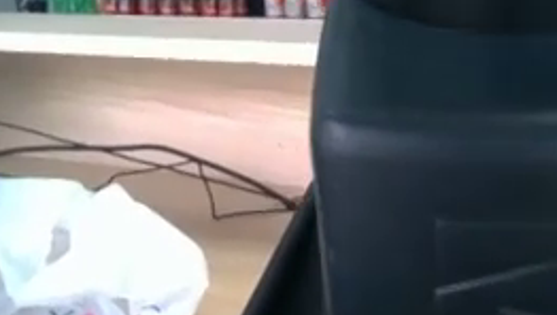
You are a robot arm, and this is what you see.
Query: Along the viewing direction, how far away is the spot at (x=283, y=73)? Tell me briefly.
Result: That's 696 millimetres.
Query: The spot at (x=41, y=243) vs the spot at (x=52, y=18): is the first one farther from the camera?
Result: no
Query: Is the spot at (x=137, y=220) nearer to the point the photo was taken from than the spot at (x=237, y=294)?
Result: yes
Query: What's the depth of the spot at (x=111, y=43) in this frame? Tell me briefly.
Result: Estimated at 689 millimetres.
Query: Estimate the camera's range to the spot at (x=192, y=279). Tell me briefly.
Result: Depth: 437 millimetres.
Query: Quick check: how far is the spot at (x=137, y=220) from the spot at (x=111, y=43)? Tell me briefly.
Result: 279 millimetres or so.
